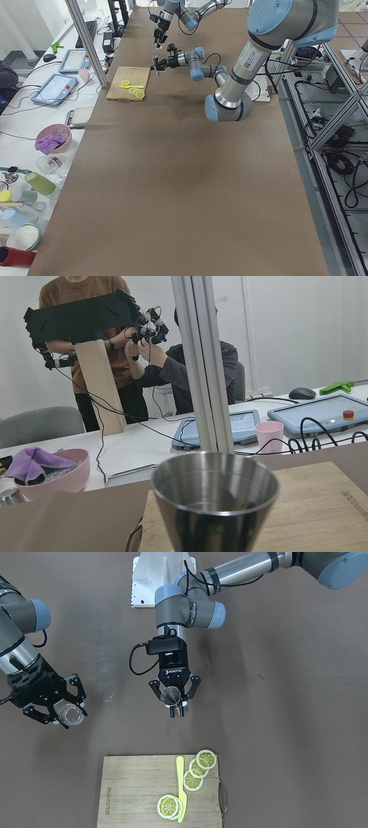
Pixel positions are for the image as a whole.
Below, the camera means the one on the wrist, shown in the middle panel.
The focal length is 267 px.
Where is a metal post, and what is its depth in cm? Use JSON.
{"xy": [200, 362], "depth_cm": 45.1}
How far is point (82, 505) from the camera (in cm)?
51.5
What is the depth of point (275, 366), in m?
2.393
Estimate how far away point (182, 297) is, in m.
0.417
